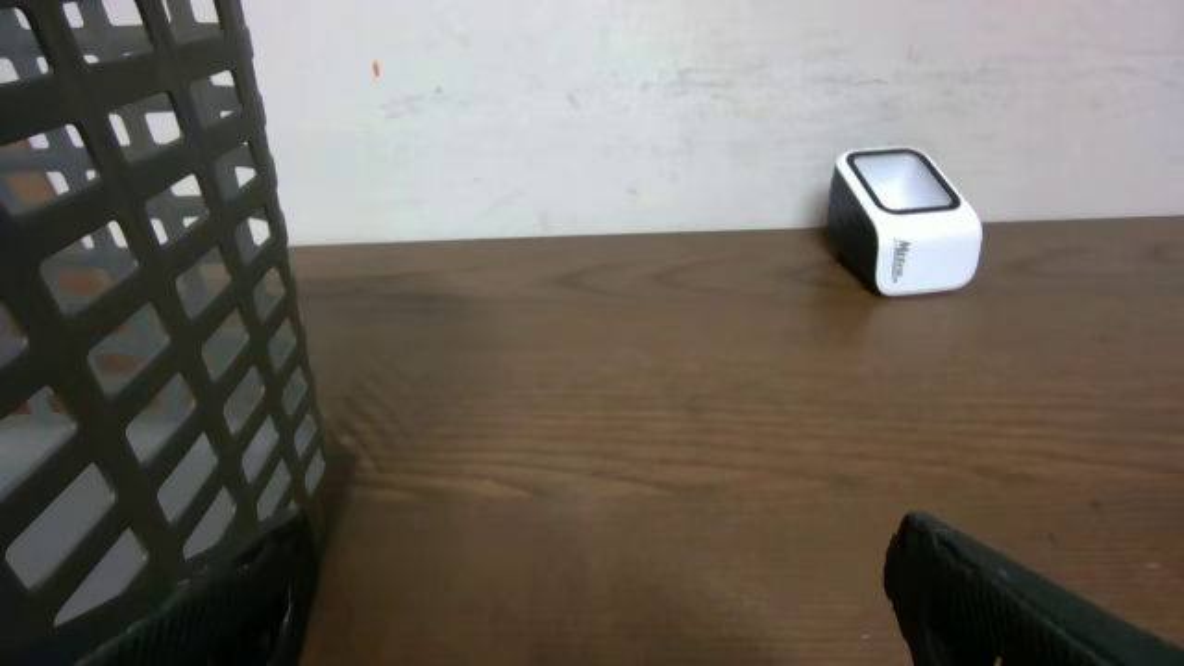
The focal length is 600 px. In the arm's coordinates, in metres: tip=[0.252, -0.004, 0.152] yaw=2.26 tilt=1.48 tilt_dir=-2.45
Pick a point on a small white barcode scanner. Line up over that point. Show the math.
Small white barcode scanner: pixel (901, 221)
Going straight down, the gripper lands: below the picture
Gap right in the picture: about 0.226 m
Gap up in the picture: about 0.368 m
Picture right, in the arm's axes = (cos(yaw), sin(yaw)) = (cos(2.26), sin(2.26)) = (-0.636, 0.772)
Picture up, in the arm's axes = (-sin(yaw), cos(yaw)) = (-0.772, -0.636)
Move = gap right * picture right + gap up * picture up = 0.226 * (-0.636, 0.772) + 0.368 * (-0.772, -0.636) = (-0.428, -0.060) m
New position = tip + move = (0.252, -0.004) + (-0.428, -0.060) = (-0.176, -0.064) m
Length of the move = sqrt((-0.428)^2 + (-0.060)^2) = 0.432 m
Lined up before the move (within 0.02 m)? 0.432 >= 0.02, so no
